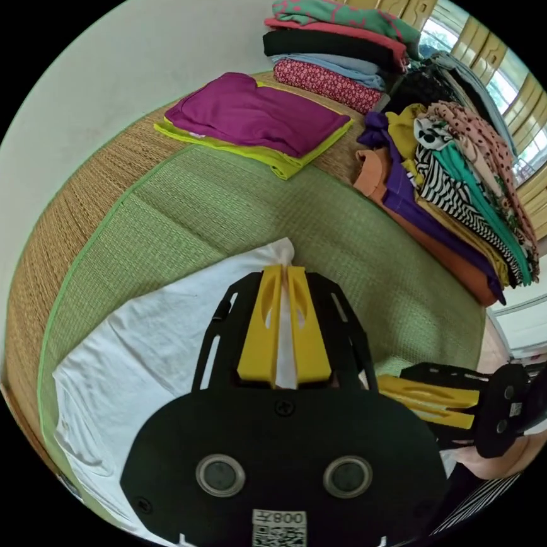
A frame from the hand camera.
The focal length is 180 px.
For the spot at [142, 194] versus the spot at [309, 386], the deeper object is the spot at [142, 194].
In this image, the depth of the spot at [354, 332] is roughly 7.4 cm.
In camera coordinates, the spot at [273, 230] has a depth of 20.4 cm.
